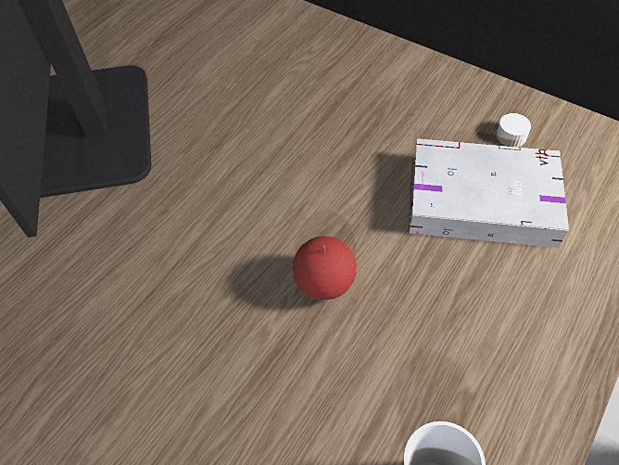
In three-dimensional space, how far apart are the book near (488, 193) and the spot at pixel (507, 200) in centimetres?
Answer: The distance is about 2.3 cm.
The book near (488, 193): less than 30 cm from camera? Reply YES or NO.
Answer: NO.
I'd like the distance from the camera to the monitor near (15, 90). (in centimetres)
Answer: The depth is 58.2 cm.
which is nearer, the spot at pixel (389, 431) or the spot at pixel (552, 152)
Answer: the spot at pixel (389, 431)
